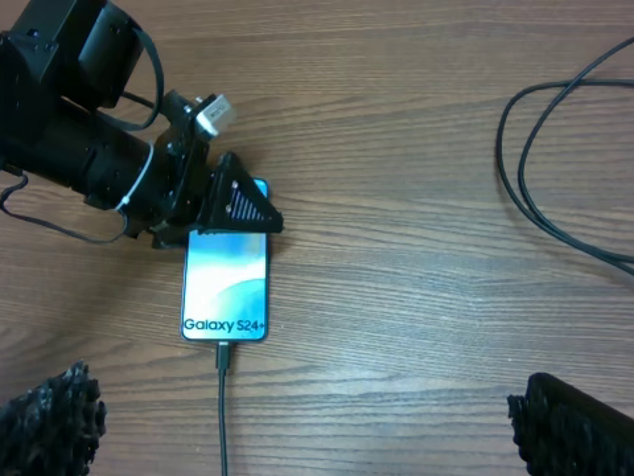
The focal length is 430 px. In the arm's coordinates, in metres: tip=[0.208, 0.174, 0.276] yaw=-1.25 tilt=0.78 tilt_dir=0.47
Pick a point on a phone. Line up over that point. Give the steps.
Phone: at (225, 277)
Going straight down, the gripper lands at: (369, 390)
Error right in the picture ≈ -0.128 m
Error up in the picture ≈ 0.098 m
Picture right, in the arm's axes = (cos(yaw), sin(yaw)) = (cos(-1.25), sin(-1.25)) = (0.315, -0.949)
Picture up, in the arm's axes = (-sin(yaw), cos(yaw)) = (0.949, 0.315)
Move = error right × picture right + error up × picture up = -0.128 × (0.315, -0.949) + 0.098 × (0.949, 0.315) = (0.053, 0.152) m
New position = tip + move = (0.208, 0.174) + (0.053, 0.152) = (0.261, 0.326) m
Distance to move = √(0.053² + 0.152²) = 0.161 m
Lined up before moving (within 0.02 m)? 0.161 ≥ 0.02, so no
